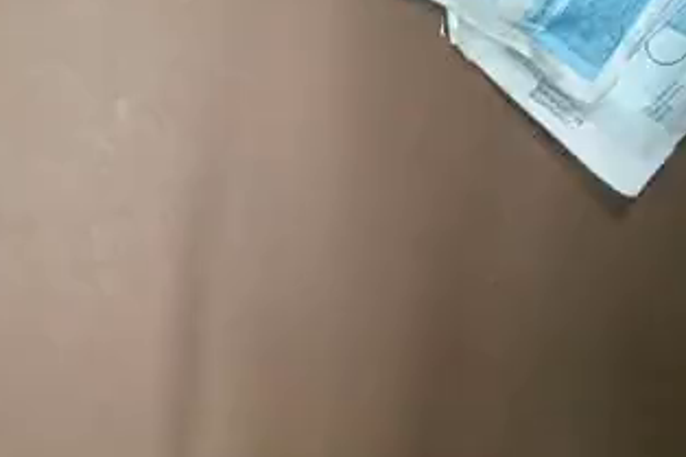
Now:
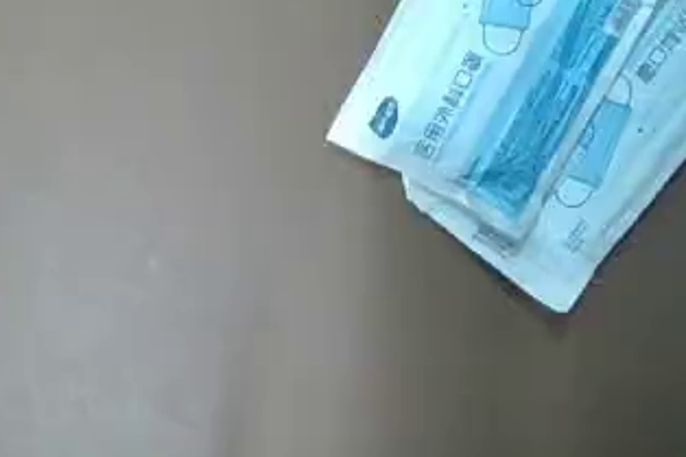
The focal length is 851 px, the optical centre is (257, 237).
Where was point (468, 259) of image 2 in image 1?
[518, 119]
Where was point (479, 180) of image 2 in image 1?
[549, 25]
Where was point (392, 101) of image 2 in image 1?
out of view
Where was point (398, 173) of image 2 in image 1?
[442, 9]
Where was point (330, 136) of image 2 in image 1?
out of view
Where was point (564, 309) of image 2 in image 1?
[631, 192]
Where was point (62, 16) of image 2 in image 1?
out of view
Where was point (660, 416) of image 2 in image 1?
out of view
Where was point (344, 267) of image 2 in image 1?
[363, 125]
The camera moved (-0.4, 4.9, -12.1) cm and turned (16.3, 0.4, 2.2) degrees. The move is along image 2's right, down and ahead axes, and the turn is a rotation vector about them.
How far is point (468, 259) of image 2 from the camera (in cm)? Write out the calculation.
In image 1: (518, 119)
Lens distortion: small
Without the rotation = (518, 119) rotated by (-16.3, -0.4, -2.2) degrees = (511, 353)
Shift in y = 353 - 259 = 94 px
Pixels from centre = 353 - 237 = 116 px
Depth = (focal length × move down - pixels from centre × move ahead) / shift = (851 × 4.9 - 116 × (-12.1)) / 94 = (4169.9 - (-1403.6)) / 94 = 5573.5 / 94 = 59.3 cm
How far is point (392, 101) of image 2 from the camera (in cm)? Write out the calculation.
In image 1: out of view, so can't triangulate
Estimated depth ≈ 56.9 cm
